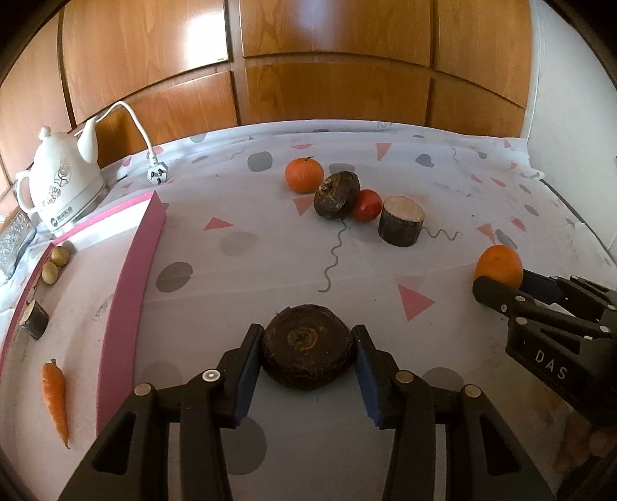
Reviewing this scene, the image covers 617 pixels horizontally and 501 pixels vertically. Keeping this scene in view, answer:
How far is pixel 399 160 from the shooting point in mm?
283

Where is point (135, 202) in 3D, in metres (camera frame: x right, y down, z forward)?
(-0.171, -0.065, 0.187)

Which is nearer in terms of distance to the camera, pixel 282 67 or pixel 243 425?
pixel 243 425

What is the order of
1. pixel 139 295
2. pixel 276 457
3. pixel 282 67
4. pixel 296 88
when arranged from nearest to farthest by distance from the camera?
pixel 276 457 < pixel 139 295 < pixel 282 67 < pixel 296 88

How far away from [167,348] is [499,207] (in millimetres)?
369

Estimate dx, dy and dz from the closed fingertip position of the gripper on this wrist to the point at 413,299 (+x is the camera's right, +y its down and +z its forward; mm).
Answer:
(68, -15, 8)

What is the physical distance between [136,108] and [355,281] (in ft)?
1.582

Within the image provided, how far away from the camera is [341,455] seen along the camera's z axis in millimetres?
78

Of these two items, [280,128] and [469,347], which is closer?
[469,347]

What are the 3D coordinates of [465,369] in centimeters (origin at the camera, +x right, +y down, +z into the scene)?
(8.8, 5.6, 10.1)

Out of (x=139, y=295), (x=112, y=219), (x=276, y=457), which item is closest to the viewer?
(x=276, y=457)

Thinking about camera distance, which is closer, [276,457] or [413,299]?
[276,457]

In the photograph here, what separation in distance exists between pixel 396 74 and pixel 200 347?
51.7 centimetres

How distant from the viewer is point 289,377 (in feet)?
0.299

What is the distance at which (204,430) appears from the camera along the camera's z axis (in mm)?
50

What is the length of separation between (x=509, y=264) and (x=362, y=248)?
113 millimetres

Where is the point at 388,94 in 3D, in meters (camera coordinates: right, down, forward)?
(0.160, -0.337, 0.348)

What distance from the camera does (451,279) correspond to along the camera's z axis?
14.9cm

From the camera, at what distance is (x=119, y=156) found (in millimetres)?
332

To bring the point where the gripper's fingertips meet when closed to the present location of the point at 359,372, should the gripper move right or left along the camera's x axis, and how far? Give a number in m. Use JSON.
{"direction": "right", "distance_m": 0.023}

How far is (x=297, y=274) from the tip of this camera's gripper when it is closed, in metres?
0.039

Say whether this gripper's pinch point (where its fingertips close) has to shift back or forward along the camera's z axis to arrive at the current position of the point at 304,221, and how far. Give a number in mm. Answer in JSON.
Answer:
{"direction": "forward", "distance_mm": 67}

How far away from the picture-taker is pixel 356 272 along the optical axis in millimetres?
156

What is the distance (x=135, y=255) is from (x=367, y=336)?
155 mm

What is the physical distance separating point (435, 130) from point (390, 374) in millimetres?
512

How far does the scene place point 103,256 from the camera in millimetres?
170

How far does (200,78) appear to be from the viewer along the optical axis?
0.282 metres
